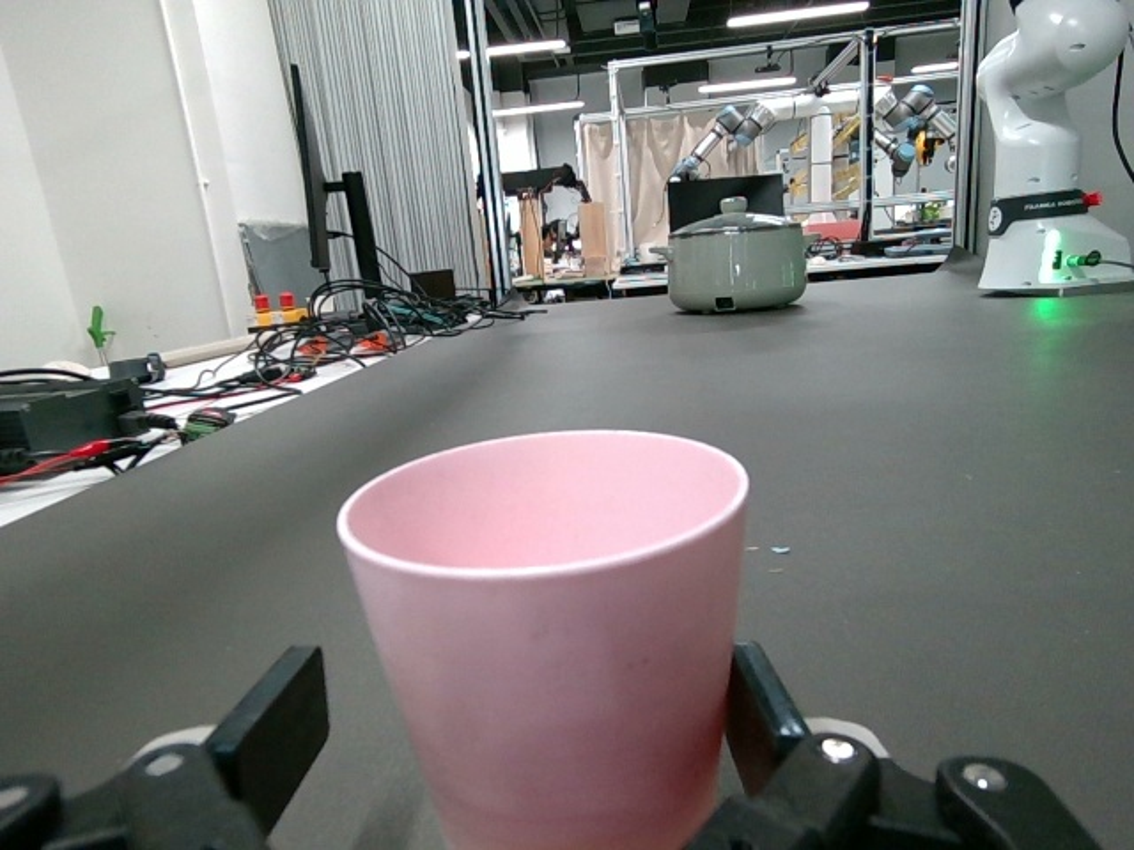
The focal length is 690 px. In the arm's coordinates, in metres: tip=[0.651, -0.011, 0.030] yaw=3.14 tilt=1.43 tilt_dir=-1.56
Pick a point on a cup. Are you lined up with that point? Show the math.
Cup: at (551, 657)
Where the gripper would land if lowered straight down: (529, 691)
Error right in the image ≈ 0.012 m
Error up in the image ≈ -0.056 m, ignoring height (the point only appears above the landing spot because of the viewpoint)
Image right, in the arm's axes = (cos(yaw), sin(yaw)) = (cos(3.14), sin(3.14)) = (-1.000, 0.002)
Image up, in the arm's axes = (-sin(yaw), cos(yaw)) = (-0.002, -1.000)
Move = error right × image right + error up × image up = 0.012 × (-1.000, 0.002) + (-0.056) × (-0.002, -1.000) = (-0.012, 0.056) m
Target = tip + move = (0.651, -0.011) + (-0.012, 0.056) = (0.639, 0.045) m
Length of the move = √((-0.012)² + 0.056²) = 0.057 m
Lined up (within 0.02 m)? 0.057 ≥ 0.02, so no
